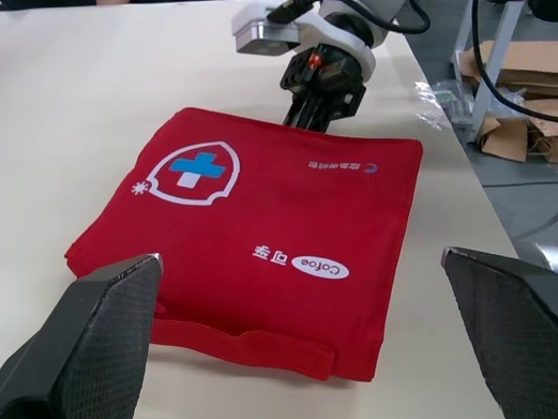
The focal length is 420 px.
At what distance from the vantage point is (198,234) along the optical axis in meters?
0.229

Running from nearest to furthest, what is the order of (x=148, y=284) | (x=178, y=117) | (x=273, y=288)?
1. (x=148, y=284)
2. (x=273, y=288)
3. (x=178, y=117)

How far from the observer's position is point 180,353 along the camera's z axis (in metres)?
0.235

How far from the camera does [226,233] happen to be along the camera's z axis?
0.229 metres

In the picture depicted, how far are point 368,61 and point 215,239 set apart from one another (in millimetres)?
201

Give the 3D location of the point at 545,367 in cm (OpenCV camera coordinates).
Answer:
(4.3, 2.5, 6.7)

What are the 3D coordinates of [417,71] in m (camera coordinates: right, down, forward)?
(0.152, -0.151, 0.470)

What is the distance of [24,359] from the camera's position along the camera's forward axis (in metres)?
0.058

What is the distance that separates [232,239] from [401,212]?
9.6 centimetres

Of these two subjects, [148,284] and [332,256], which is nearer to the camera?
[148,284]

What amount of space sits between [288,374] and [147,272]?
158mm

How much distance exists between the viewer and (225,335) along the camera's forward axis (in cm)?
21.2

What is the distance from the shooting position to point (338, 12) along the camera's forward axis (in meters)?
0.334

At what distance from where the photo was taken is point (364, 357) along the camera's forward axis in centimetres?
19.7

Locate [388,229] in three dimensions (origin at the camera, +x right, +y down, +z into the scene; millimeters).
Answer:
(60, 11, 231)

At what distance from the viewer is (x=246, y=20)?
12.42 inches

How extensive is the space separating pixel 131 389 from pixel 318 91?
29.7 cm

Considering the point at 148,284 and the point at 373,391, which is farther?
the point at 373,391

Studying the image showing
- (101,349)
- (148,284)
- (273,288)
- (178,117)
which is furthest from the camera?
(178,117)

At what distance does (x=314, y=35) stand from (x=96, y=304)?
30.1 centimetres

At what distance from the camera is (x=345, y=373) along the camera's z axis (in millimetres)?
203

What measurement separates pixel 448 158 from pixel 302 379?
23.3 centimetres

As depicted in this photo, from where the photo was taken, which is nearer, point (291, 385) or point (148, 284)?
point (148, 284)
